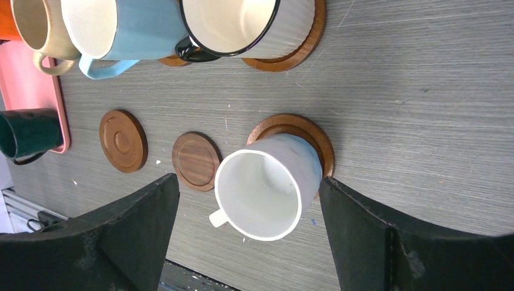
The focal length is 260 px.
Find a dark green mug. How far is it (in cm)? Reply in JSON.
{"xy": [31, 134], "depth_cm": 47.5}
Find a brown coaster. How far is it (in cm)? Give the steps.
Location: (123, 142)
Edge pixels: (113, 110), (133, 171)
Apparent size = √((133 − 113)² + (171 − 110)²) = 64 px
Actual size ≈ 10.7 cm
Distance = focal length × actual size / apparent size = 260 × 10.7 / 64 = 43.5 cm
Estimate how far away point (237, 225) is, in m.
0.255
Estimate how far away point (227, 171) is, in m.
0.254
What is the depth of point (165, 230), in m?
0.125
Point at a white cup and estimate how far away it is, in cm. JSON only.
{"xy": [245, 28], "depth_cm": 28.2}
